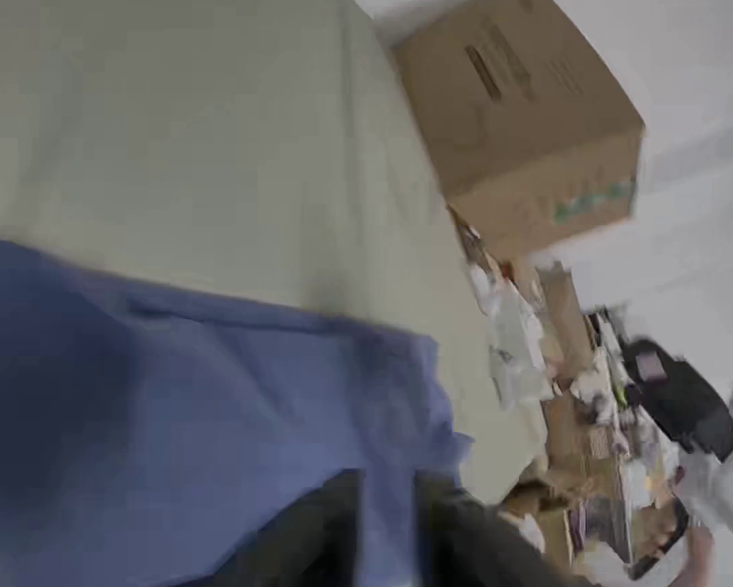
The distance from the camera to point [348, 166] comes out to 48.8 cm.
Seen from the camera, of point [266, 258] and point [540, 239] the further one is point [540, 239].
From the viewpoint of this photo, point [258, 425] is 21.7 cm away.
The distance between the lens and point [283, 270] is 29.9 cm.
In camera coordinates, point [206, 478] has a depth of 17.5 cm.
In camera coordinates, point [288, 217] has a depth of 32.7 cm.
The segment joining point [266, 258] and point [288, 217] has a length of 5.8 cm.
